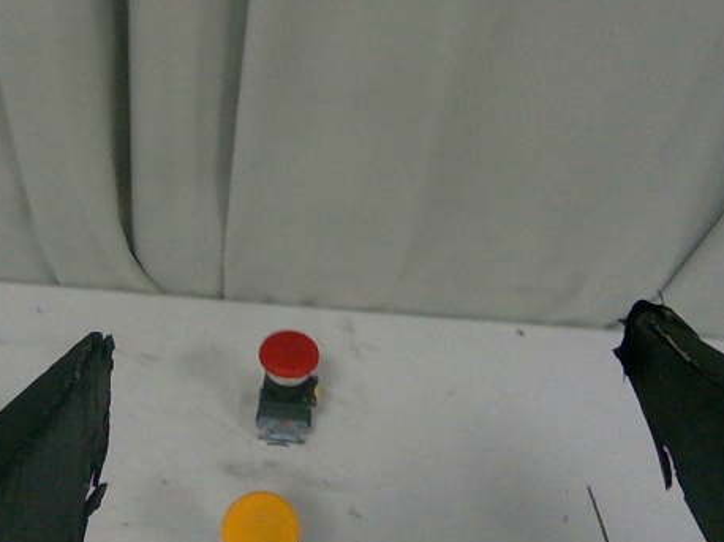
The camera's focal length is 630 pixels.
Question: In a straight line, how far is the cap near <263, 522> from the fingertips?
Answer: Something like 9.7 in.

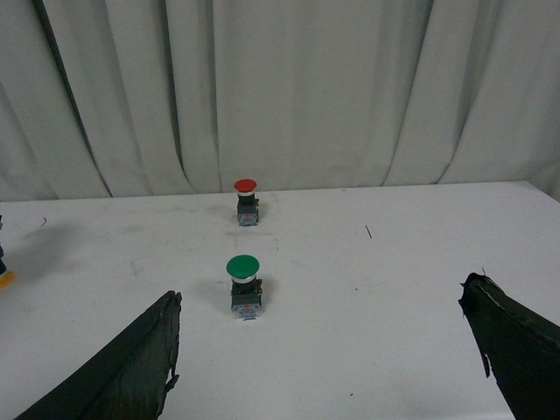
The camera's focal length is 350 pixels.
Question: In a straight line, how far is the cap near <241, 267> from the fingertips?
Answer: Something like 12.0 in.

